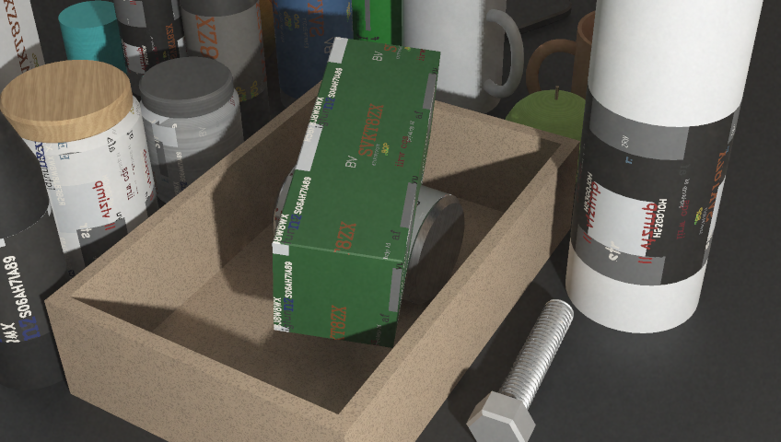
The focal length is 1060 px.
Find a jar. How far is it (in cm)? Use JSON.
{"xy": [188, 120], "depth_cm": 73.8}
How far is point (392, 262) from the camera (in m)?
0.56
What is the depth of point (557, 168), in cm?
69.2
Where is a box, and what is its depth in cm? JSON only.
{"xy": [355, 194], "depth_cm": 58.8}
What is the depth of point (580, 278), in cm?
68.0
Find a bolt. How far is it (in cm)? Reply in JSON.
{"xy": [522, 380], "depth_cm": 61.0}
